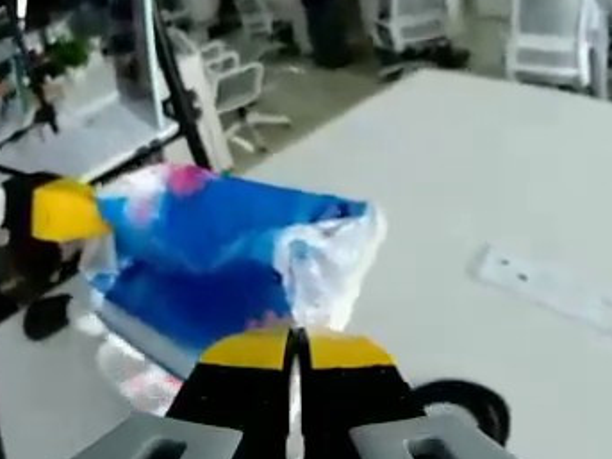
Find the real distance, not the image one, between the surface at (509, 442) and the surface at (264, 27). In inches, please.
178.1
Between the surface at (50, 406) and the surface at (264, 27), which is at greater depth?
surface at (264, 27)
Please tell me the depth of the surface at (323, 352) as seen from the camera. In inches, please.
3.7
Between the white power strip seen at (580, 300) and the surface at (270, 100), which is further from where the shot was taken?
surface at (270, 100)
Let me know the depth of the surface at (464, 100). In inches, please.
29.6
